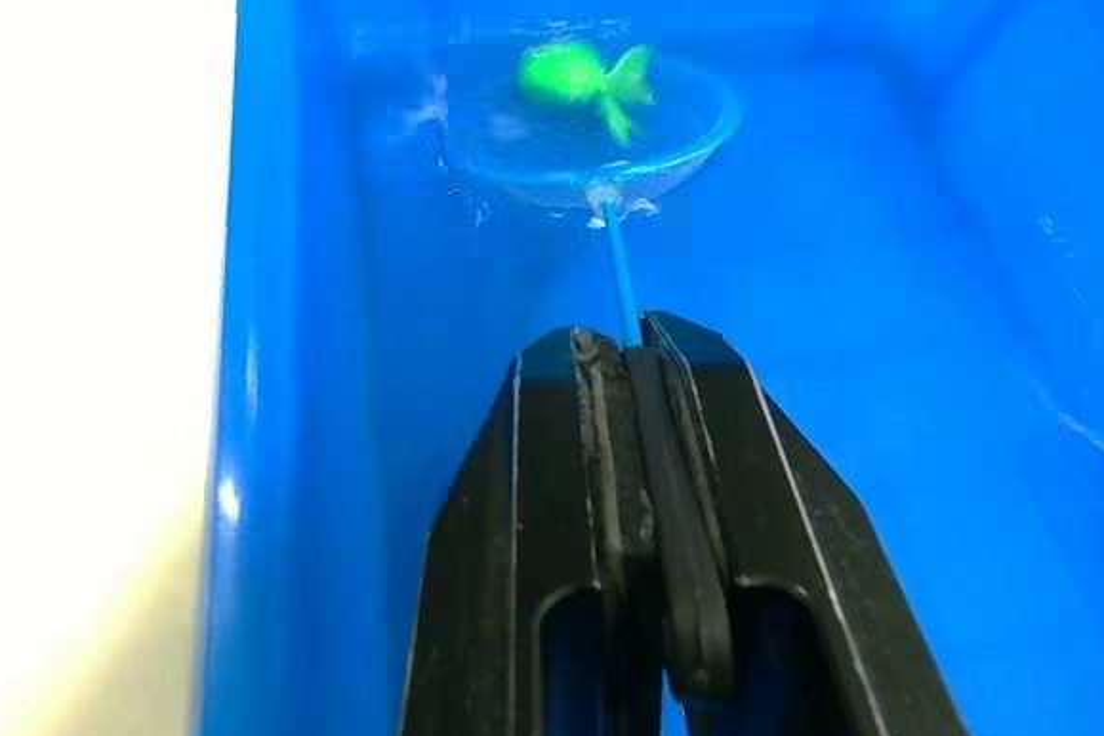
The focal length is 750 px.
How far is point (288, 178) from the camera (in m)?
0.126
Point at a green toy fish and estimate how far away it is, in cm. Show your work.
Location: (563, 73)
Endpoints: (522, 86), (653, 97)
Apparent span = √((653 - 522)² + (97 - 86)²) = 131 px
Actual span ≈ 3.5 cm
Distance = focal length · actual span / apparent span = 750 · 3.5 / 131 = 20.0 cm
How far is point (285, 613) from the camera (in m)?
0.092
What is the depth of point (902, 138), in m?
0.214
